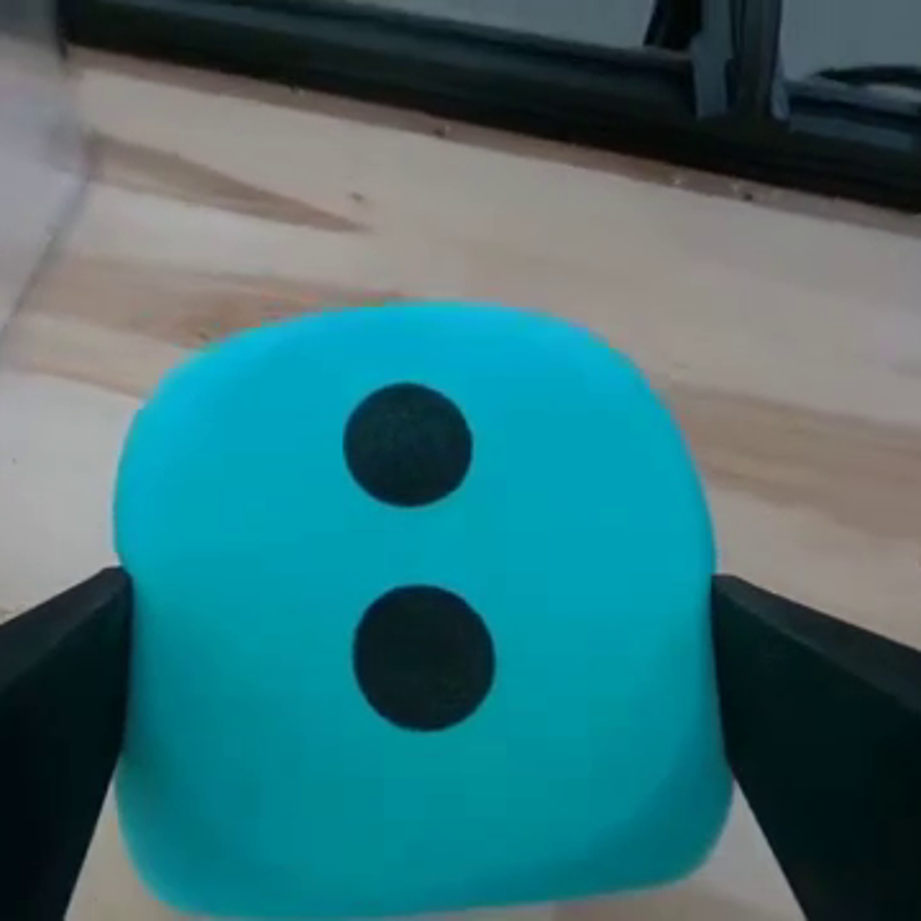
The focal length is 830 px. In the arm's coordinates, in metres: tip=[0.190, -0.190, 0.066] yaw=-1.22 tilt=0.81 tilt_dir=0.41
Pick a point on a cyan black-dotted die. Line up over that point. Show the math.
Cyan black-dotted die: pixel (420, 602)
Going straight down, the gripper lands at: (424, 607)
Offset right in the image: about -0.001 m
Offset up in the image: about -0.002 m
Image right, in the arm's axes = (cos(yaw), sin(yaw)) = (cos(-1.22), sin(-1.22)) = (0.344, -0.939)
Image up, in the arm's axes = (-sin(yaw), cos(yaw)) = (0.939, 0.344)
Move = offset right * image right + offset up * image up = -0.001 * (0.344, -0.939) + (-0.002) * (0.939, 0.344) = (-0.002, 0.000) m
New position = tip + move = (0.190, -0.190) + (-0.002, 0.000) = (0.188, -0.190) m
Distance to move = sqrt((-0.002)^2 + 0.000^2) = 0.002 m
Lined up before moving (within 0.02 m)? 0.002 < 0.02, so yes
